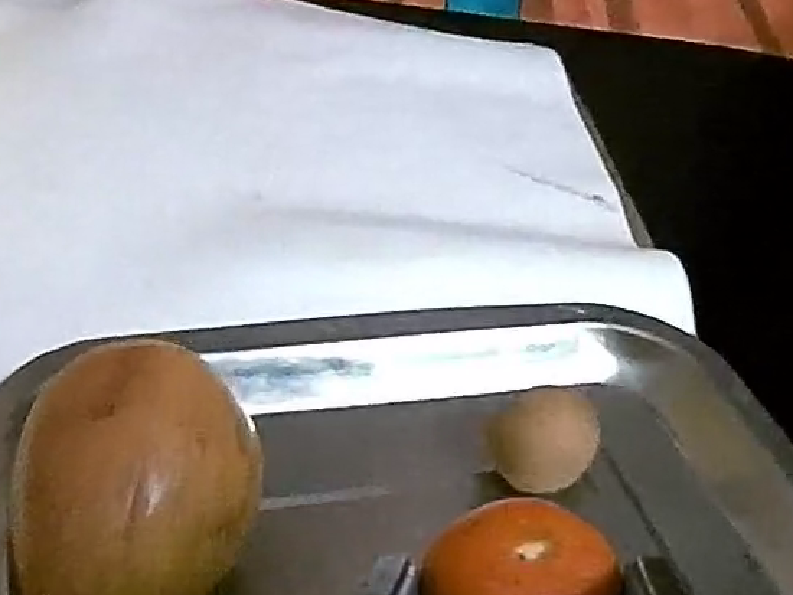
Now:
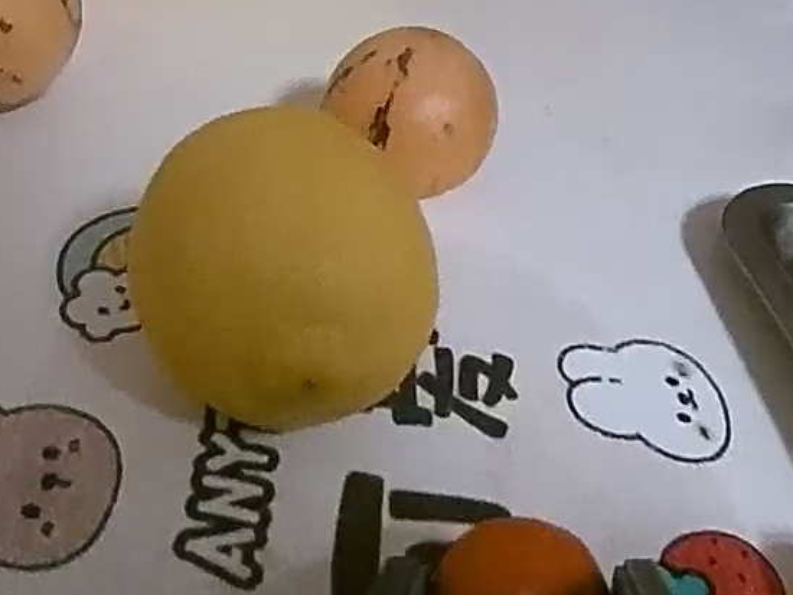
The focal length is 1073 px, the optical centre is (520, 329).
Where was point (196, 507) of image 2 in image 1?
out of view
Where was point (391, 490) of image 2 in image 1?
out of view
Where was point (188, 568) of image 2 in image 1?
out of view
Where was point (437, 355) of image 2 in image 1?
out of view
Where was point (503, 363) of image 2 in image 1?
out of view
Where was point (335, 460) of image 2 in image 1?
out of view
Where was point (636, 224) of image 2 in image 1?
out of view
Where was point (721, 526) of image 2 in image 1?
out of view
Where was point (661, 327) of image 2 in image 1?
out of view
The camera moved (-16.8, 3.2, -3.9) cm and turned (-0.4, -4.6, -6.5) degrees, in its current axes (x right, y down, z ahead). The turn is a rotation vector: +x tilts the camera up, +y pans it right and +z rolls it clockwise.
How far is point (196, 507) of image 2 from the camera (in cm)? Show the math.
In image 1: out of view, so can't triangulate
Estimated depth ≈ 17.8 cm
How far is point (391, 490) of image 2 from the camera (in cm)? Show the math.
In image 1: out of view, so can't triangulate
Estimated depth ≈ 19.5 cm
